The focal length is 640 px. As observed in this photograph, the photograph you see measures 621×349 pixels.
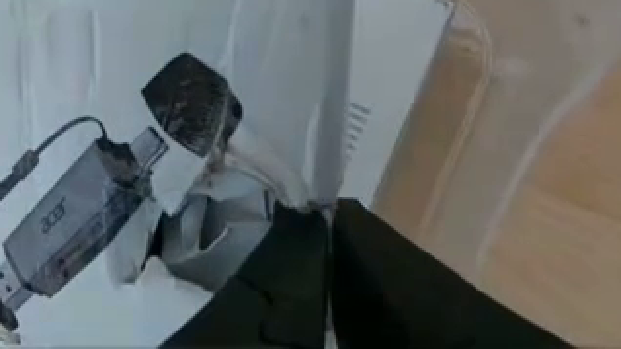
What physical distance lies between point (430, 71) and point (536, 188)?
0.045 meters

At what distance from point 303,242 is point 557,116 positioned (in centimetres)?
12.5

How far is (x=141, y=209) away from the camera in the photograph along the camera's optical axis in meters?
0.104

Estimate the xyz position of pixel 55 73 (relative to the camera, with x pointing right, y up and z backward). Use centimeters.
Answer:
(-4.2, 1.6, -9.9)

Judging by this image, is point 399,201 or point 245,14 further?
point 399,201

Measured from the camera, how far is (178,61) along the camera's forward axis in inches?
3.75

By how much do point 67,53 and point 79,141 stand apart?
0.015 m

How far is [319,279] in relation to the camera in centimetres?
7.6

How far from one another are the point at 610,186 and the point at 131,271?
139 mm

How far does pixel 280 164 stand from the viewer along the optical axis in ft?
0.323

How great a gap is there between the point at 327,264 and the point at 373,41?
12.0cm

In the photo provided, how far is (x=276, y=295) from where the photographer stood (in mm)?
70

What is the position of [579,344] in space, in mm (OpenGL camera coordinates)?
(77, -49, -194)

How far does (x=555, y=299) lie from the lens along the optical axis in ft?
0.633

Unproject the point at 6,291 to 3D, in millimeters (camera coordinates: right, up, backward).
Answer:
(-57, -22, -115)

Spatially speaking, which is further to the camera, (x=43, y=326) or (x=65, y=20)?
(x=43, y=326)

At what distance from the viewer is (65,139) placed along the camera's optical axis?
0.103 metres

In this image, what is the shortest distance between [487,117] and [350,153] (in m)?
0.041

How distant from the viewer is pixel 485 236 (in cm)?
19.3

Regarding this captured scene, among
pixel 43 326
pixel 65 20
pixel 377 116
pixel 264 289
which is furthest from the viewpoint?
pixel 377 116

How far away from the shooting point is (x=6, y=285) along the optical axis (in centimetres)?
11.5

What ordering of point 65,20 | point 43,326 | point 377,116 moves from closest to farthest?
1. point 65,20
2. point 43,326
3. point 377,116

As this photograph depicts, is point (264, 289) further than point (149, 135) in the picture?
No
